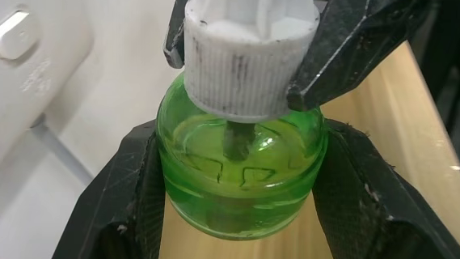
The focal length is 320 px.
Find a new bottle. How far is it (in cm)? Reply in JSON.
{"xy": [238, 170], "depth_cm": 6.9}
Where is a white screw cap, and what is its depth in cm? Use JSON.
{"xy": [246, 60], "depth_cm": 5.5}
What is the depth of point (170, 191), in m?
0.080
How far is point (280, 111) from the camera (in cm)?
6.2
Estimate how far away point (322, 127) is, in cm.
7.2
